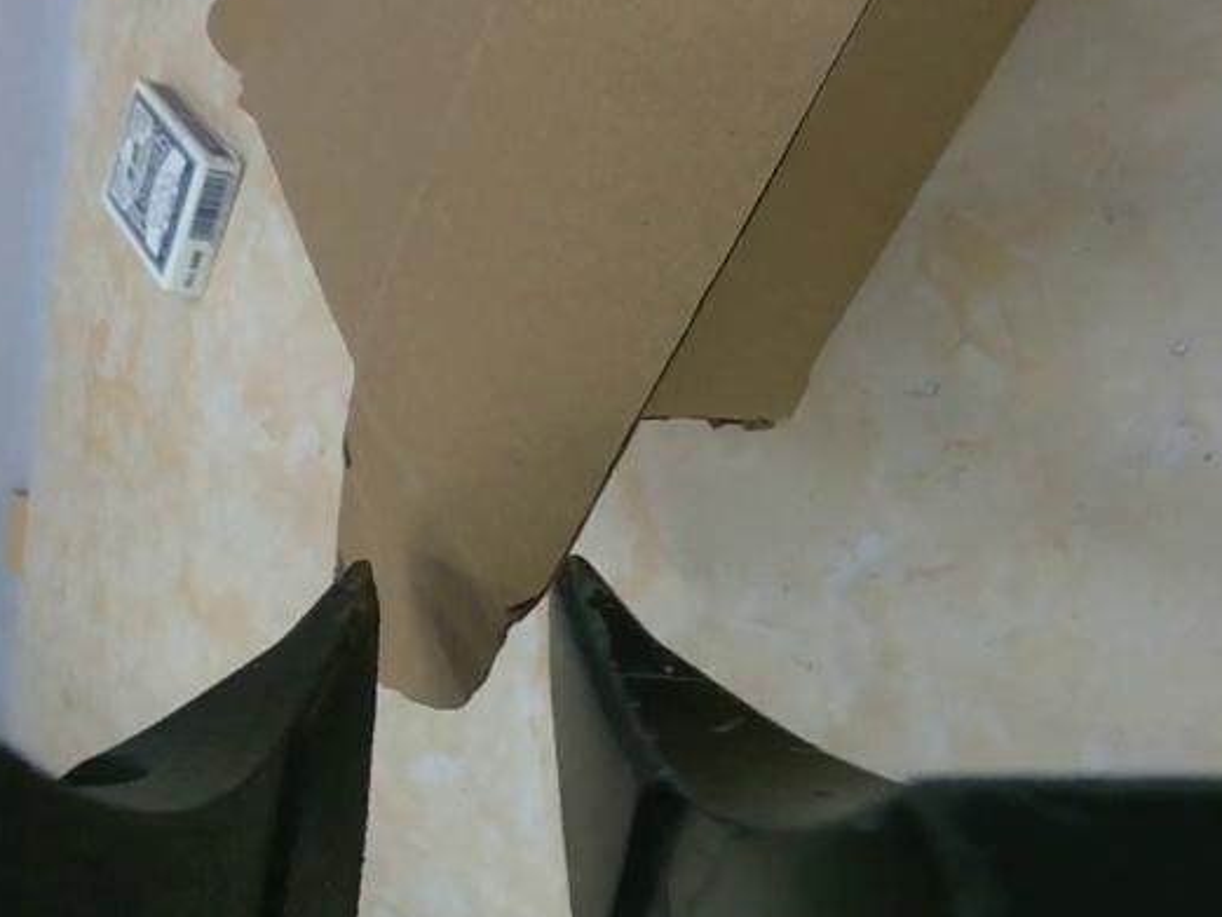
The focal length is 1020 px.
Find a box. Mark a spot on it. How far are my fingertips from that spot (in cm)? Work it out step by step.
Where the fingertips would meet: pixel (469, 582), depth ~ 14.9 cm
Box: pixel (172, 179), depth ~ 44.0 cm
Forward = object depth - fingertip depth = 44.0 - 14.9 = 29.1 cm
Right of the fingertips ~ -12.9 cm
Down from the fingertips ~ -13.7 cm
Straight-line distance = sqrt(forward**2 + right**2 + down**2) = sqrt(29.1**2 + (-12.9)**2 + (-13.7)**2) = 34.7 cm
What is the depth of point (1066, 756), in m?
0.196
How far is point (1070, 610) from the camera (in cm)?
19.6
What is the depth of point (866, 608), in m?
0.226
